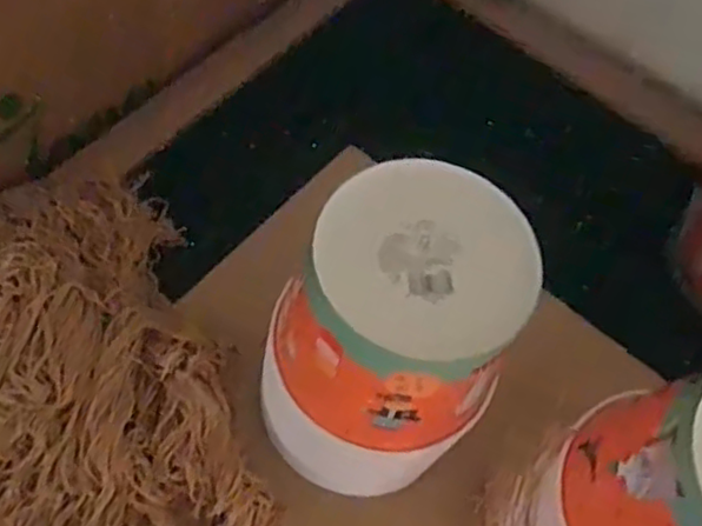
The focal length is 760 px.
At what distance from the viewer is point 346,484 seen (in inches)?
23.97

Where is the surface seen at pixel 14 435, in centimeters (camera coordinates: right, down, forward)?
(-26.4, 13.6, 57.1)

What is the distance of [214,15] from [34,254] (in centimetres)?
34.5

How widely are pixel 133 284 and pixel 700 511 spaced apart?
1.494 ft

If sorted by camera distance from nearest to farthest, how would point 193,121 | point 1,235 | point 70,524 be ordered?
point 70,524 → point 1,235 → point 193,121

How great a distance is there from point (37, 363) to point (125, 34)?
36.2 cm

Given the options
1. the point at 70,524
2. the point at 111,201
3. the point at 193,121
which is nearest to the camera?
the point at 70,524

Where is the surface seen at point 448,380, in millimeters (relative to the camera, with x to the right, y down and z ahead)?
(53, 65, 434)

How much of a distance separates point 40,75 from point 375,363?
46.9 centimetres

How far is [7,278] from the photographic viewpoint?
0.601m

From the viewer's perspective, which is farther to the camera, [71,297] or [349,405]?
[71,297]

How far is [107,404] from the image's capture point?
1.909 feet

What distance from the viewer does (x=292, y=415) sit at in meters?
0.603

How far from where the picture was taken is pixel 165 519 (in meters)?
0.578

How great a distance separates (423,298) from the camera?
17.14 inches

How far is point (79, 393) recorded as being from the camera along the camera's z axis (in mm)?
576

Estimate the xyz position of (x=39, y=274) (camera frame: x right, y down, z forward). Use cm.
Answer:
(-26.0, 1.0, 61.2)

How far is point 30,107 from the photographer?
692 mm

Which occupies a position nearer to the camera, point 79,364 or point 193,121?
point 79,364

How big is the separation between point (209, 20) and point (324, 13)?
0.131 metres

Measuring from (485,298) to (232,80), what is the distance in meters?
0.488

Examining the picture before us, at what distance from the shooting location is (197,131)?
2.591ft
